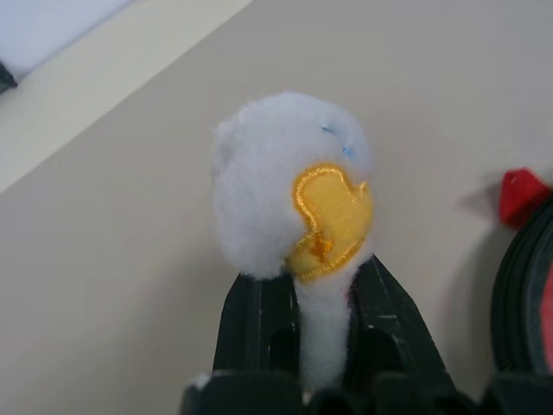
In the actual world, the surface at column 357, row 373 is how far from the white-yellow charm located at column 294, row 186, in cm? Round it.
4

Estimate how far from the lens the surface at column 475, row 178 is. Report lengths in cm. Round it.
17

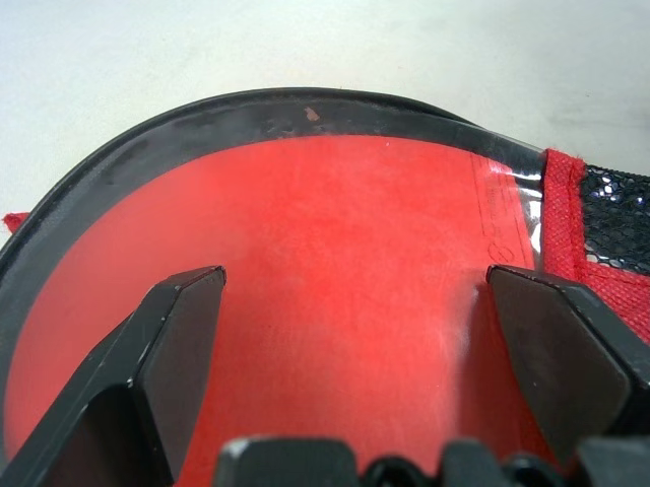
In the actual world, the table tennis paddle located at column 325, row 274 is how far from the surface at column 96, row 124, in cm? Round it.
12

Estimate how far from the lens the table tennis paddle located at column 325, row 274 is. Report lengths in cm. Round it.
11

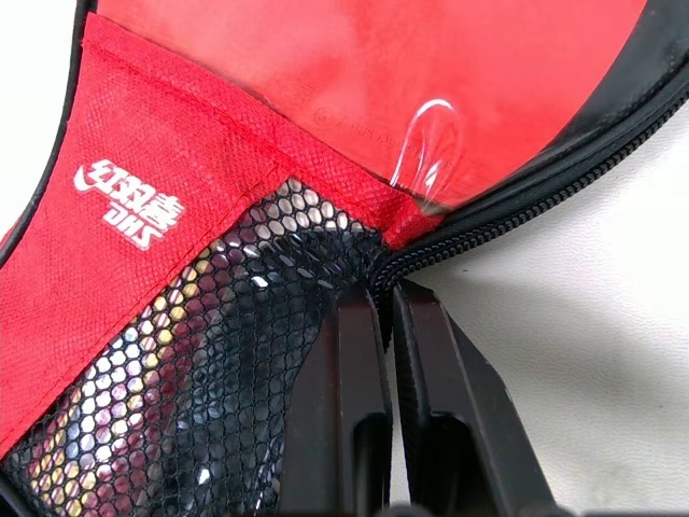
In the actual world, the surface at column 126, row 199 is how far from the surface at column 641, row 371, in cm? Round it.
14

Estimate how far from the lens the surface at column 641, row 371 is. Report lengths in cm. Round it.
9

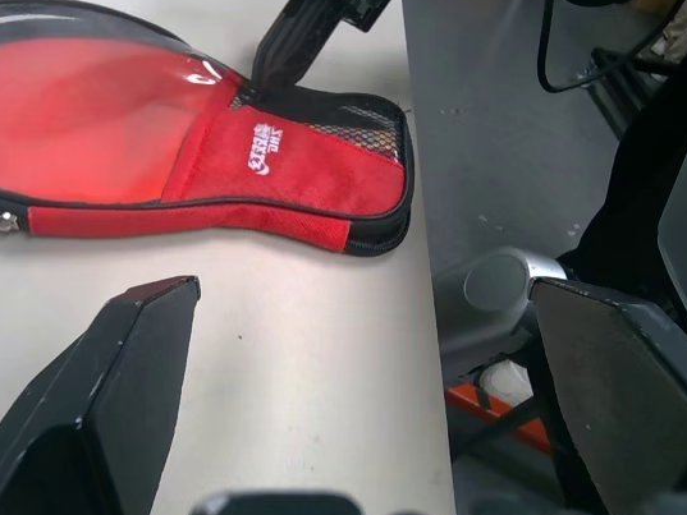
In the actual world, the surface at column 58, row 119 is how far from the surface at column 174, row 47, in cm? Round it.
8

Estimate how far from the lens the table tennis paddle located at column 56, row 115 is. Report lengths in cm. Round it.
25

